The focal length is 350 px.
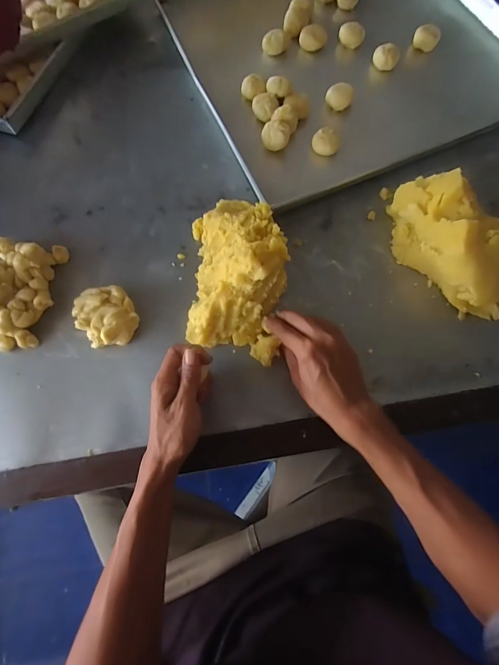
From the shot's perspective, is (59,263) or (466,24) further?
(466,24)

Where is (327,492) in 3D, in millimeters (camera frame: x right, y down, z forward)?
(110, 225, 495)

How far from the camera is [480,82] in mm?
546

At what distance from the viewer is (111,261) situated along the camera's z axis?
0.488 metres

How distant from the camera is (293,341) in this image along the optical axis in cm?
39.0

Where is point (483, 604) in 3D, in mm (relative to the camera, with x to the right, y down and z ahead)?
(209, 243, 313)

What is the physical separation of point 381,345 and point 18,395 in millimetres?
457

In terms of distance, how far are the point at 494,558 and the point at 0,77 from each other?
2.915ft

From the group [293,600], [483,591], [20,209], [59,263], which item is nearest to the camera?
[483,591]

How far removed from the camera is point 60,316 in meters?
0.462

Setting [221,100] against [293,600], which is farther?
[221,100]

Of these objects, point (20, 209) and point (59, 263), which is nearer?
point (59, 263)

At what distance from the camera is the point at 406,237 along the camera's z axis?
1.535 feet

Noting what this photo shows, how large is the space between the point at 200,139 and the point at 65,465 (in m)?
0.477

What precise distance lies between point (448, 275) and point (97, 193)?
0.487 m

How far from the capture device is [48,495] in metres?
0.391

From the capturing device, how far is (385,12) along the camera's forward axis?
1.971ft

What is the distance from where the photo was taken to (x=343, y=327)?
0.446 meters

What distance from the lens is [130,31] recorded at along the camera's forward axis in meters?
0.590

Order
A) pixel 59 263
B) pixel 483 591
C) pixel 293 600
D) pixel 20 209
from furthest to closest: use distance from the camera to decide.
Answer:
pixel 20 209
pixel 59 263
pixel 293 600
pixel 483 591

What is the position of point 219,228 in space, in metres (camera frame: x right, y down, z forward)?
(-0.040, -0.136, 0.458)

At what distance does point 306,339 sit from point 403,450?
143mm

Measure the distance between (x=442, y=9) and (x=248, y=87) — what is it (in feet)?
1.200
